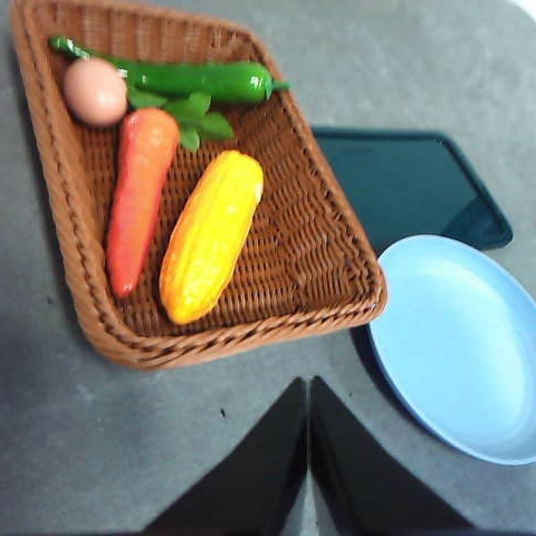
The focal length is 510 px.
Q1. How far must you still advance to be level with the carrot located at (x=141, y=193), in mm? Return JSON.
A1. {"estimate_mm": 220}

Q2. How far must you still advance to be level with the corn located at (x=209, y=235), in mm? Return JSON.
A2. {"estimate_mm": 201}

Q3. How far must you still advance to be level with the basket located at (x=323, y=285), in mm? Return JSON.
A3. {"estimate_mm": 238}

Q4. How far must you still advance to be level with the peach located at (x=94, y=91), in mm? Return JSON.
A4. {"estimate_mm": 266}

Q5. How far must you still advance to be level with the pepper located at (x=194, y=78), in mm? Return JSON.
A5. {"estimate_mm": 321}

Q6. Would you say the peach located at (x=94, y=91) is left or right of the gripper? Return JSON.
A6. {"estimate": "left"}

